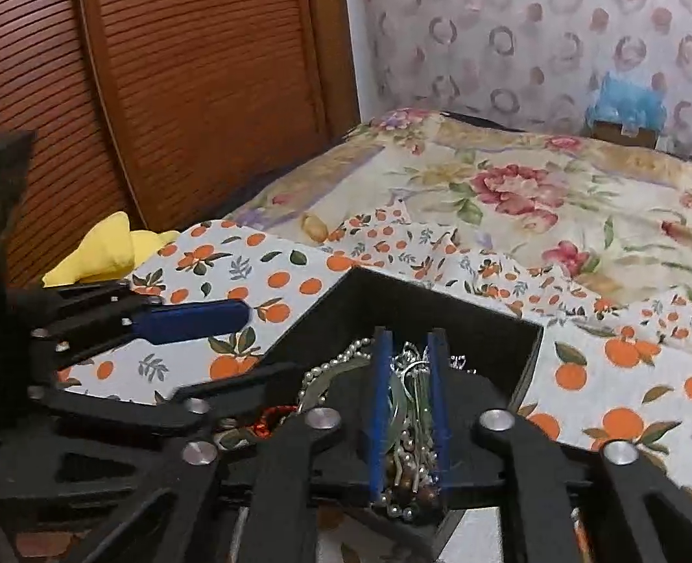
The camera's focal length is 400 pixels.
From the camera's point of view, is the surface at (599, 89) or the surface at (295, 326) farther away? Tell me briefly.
Looks like the surface at (599, 89).
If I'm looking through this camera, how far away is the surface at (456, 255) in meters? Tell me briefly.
Roughly 0.66 m from the viewpoint.
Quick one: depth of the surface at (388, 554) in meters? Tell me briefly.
The surface at (388, 554) sits about 0.17 m away.
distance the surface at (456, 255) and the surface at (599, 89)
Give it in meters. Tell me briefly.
Straight line: 1.51 m.
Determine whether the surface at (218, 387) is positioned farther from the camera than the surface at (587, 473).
Yes
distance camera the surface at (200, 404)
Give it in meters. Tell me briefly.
The depth is 0.12 m.
